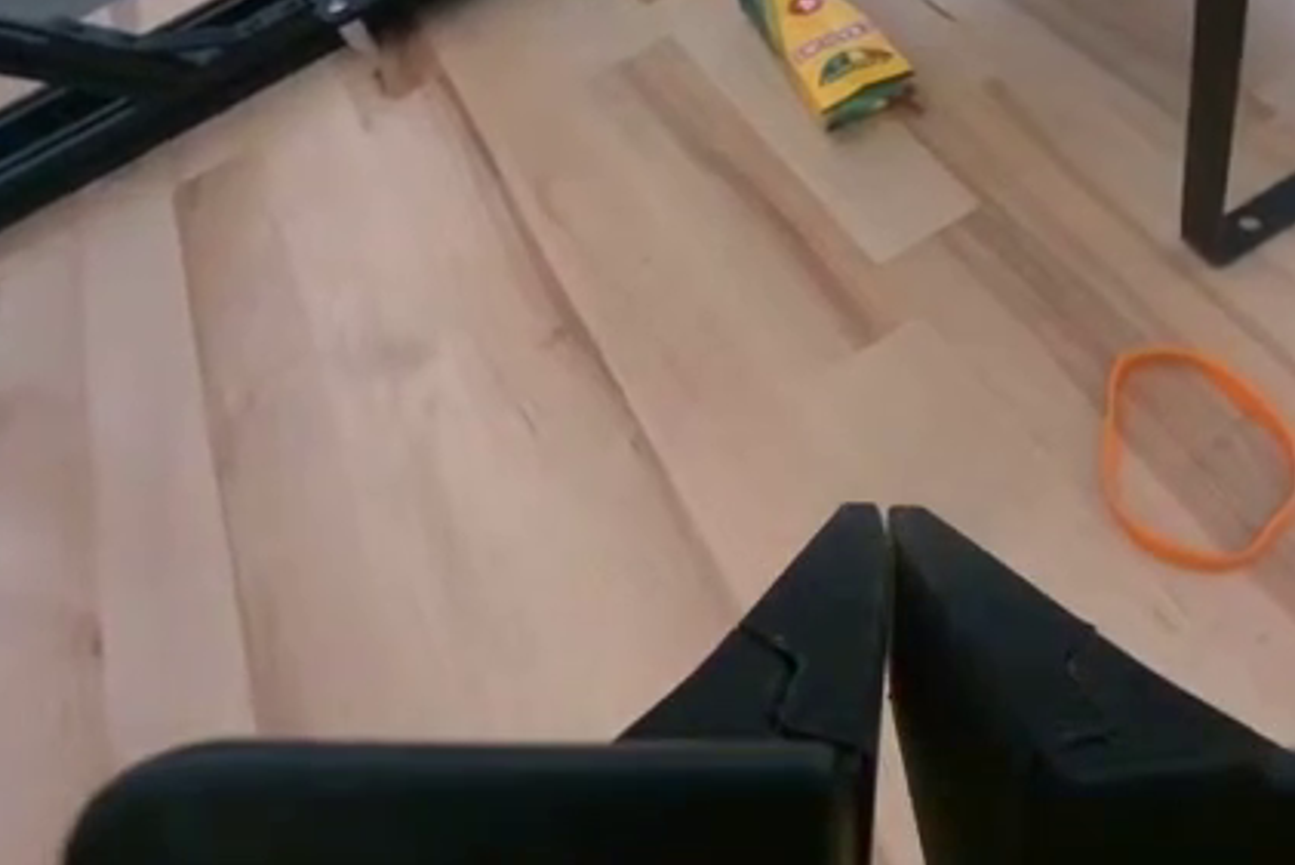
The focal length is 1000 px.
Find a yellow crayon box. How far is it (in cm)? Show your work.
Position in the image: (847, 63)
Opposite edges: (788, 64), (859, 15)
Size in pixels = sqrt((859 - 788)**2 + (64 - 15)**2) = 86 px
Real size ~ 3.4 cm
Depth = focal length * real size / size in pixels = 1000 * 3.4 / 86 = 39.5 cm
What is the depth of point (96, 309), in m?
0.422
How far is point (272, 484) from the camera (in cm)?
33.9
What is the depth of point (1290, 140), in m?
0.319
